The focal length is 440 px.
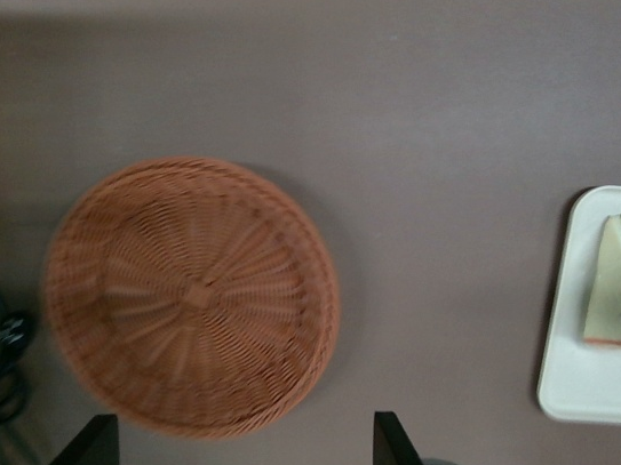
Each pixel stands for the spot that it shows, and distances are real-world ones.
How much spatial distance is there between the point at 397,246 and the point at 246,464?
12.37 inches

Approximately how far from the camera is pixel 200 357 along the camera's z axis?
1.582 ft

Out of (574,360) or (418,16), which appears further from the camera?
(574,360)

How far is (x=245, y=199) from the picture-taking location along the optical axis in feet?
1.454

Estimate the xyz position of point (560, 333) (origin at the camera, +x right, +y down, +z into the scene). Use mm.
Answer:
(277, 112, 486)

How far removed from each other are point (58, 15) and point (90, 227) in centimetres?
21.7

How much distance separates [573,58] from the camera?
446mm

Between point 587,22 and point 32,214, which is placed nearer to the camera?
point 587,22

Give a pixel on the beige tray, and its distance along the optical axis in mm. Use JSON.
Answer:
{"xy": [597, 389], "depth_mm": 494}

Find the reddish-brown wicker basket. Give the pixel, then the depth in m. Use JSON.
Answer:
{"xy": [193, 296], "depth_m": 0.474}

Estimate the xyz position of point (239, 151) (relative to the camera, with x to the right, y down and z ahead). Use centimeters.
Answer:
(-7.4, -8.4, 46.4)

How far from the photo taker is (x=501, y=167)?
46.3 centimetres

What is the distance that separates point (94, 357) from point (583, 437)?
1.822 ft

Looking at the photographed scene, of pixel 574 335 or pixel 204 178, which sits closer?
pixel 204 178

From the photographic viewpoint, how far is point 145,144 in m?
0.464

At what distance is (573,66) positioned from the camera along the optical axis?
1.467 feet

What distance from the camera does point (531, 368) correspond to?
0.494m

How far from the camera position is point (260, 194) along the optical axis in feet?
1.391

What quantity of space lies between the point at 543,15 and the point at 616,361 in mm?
379
